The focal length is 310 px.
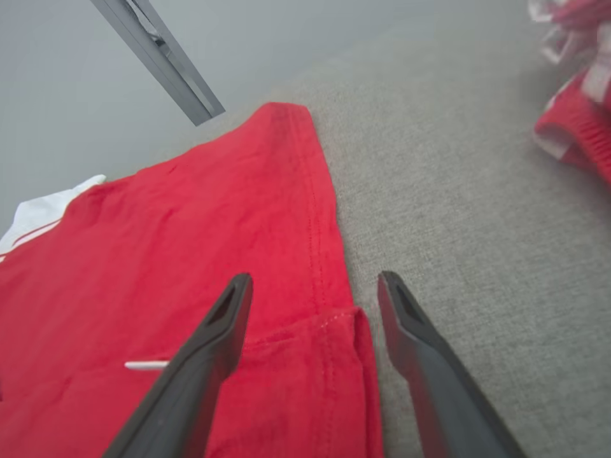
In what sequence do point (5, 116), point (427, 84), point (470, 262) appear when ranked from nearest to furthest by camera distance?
point (470, 262) < point (427, 84) < point (5, 116)

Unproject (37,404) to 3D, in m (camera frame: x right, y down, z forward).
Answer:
(-0.152, 0.099, 0.167)

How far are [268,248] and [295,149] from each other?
0.080 m

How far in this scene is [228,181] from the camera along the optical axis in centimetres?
20.9

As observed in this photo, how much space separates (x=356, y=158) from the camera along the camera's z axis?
0.196 meters

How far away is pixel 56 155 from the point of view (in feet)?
2.260

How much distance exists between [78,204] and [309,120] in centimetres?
23.6

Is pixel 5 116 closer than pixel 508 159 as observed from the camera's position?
No

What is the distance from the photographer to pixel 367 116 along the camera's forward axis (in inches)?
8.70

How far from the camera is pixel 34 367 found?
0.650 ft

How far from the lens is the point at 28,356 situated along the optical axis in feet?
0.687

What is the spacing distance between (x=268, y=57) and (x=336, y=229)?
524mm

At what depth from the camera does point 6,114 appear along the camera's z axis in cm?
61.5

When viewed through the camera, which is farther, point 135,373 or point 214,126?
point 214,126

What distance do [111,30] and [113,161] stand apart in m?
0.273

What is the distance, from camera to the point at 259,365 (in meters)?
0.126

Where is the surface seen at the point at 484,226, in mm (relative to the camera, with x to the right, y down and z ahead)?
(78, -1, 135)

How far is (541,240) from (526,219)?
11 mm

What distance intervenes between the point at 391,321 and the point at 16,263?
15.12 inches

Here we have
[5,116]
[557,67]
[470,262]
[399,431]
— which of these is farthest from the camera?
[5,116]

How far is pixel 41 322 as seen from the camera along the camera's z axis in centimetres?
22.7

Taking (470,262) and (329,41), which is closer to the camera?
(470,262)

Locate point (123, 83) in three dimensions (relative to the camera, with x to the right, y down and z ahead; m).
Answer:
(-0.331, -0.264, 0.589)
